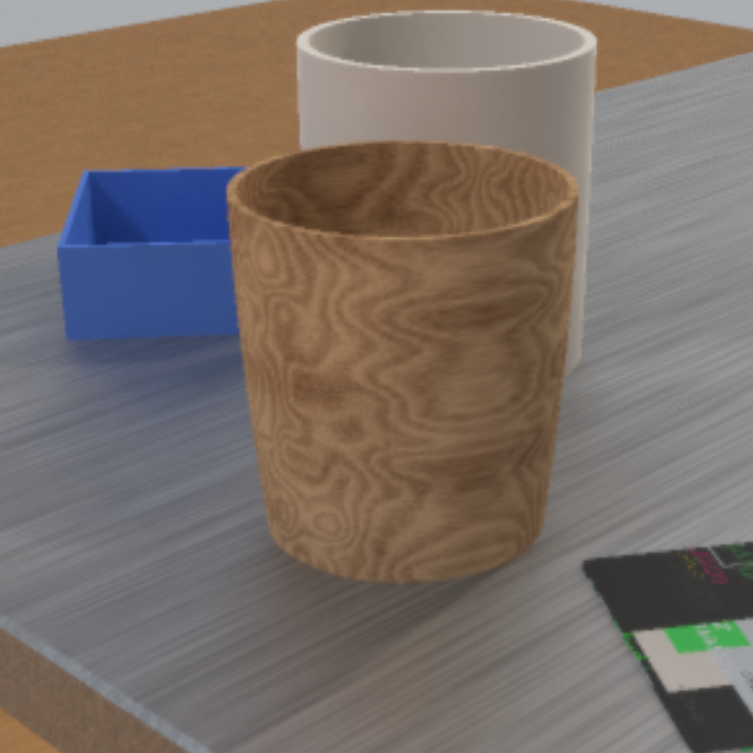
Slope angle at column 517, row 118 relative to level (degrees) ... 90
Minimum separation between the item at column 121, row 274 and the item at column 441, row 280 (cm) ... 10
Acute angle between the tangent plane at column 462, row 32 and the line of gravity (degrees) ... 0
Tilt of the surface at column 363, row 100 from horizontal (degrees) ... 90
